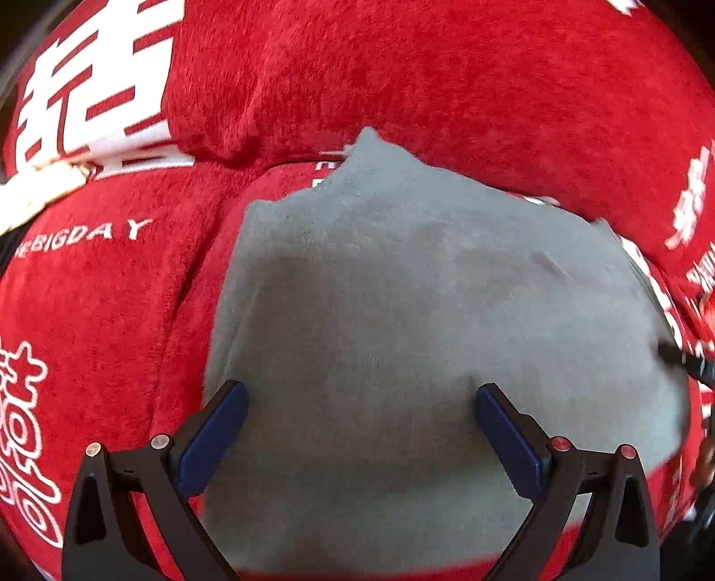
- which farther the spot at pixel [174, 234] vs the spot at pixel [394, 364]: The spot at pixel [174, 234]
- closer to camera (the spot at pixel [476, 507] vs the spot at pixel [240, 277]): The spot at pixel [476, 507]
- measured depth of the spot at pixel [173, 403]: 12.6 centimetres
- depth reading for the spot at pixel [539, 288]: 17.0 centimetres
- Euclidean distance the spot at pixel [174, 234] to the spot at pixel [173, 403]: 14.2 centimetres
- distance from camera to the spot at pixel [258, 408]: 11.0 centimetres
- direct distance the spot at pixel [394, 364]–the spot at pixel [240, 277]: 9.3 centimetres
